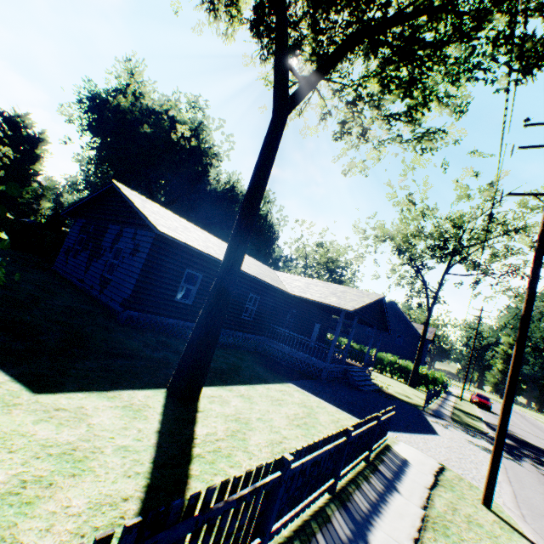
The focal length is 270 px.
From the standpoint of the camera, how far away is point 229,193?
50781 mm

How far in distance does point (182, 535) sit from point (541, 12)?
13587mm

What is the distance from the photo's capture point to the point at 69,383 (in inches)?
240

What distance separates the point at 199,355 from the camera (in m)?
7.40

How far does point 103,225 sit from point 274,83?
37.8ft

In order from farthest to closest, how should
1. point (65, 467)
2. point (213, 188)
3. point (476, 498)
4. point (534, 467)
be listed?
point (213, 188), point (534, 467), point (476, 498), point (65, 467)

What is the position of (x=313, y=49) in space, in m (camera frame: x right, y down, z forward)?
(1.39, -7.48, 9.16)

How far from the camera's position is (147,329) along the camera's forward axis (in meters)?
12.1

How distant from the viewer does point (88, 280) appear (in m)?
13.8

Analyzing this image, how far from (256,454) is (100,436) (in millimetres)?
3065

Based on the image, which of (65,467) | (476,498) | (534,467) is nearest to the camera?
(65,467)

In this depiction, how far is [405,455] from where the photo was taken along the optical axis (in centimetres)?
859

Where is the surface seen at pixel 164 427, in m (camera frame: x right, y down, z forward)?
(-2.25, 3.25, 5.69)

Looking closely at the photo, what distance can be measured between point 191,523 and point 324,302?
1486 centimetres

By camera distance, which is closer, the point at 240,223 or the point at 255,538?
the point at 255,538

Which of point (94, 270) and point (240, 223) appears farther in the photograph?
point (94, 270)

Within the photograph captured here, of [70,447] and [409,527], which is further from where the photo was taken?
[409,527]

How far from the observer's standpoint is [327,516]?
453 centimetres

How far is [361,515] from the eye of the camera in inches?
192

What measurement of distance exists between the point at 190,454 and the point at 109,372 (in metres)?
3.74

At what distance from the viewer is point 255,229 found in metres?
53.4

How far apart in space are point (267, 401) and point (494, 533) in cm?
618

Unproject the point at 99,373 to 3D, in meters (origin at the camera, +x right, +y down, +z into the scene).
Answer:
(-4.51, 2.66, 7.13)
